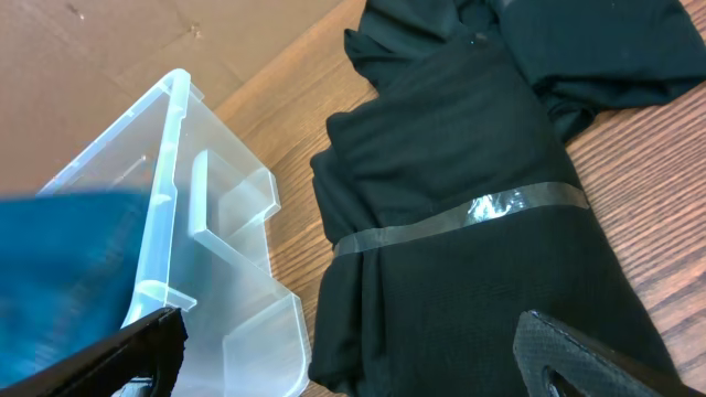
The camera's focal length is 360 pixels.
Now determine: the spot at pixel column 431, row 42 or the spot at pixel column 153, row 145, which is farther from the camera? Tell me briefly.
The spot at pixel column 153, row 145, it's more distant.

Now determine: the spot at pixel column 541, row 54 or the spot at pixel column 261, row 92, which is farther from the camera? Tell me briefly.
The spot at pixel column 261, row 92, it's more distant.

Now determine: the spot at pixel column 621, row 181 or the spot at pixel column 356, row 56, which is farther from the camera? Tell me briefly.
The spot at pixel column 356, row 56, it's more distant.

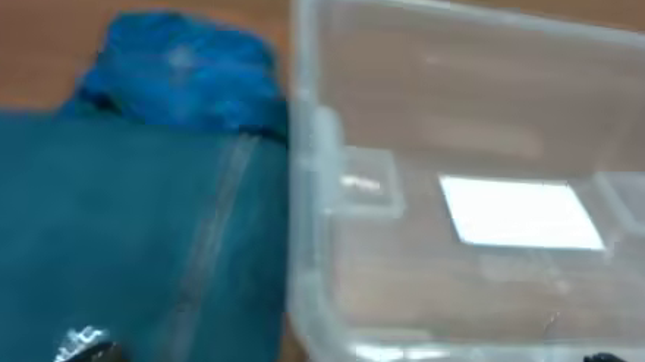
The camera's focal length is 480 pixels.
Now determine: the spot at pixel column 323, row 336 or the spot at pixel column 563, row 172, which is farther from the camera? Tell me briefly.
The spot at pixel column 563, row 172, it's more distant.

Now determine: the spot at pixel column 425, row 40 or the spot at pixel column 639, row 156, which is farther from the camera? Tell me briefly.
The spot at pixel column 639, row 156, it's more distant.

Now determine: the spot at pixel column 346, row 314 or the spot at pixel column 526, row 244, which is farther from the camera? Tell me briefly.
The spot at pixel column 526, row 244, it's more distant.

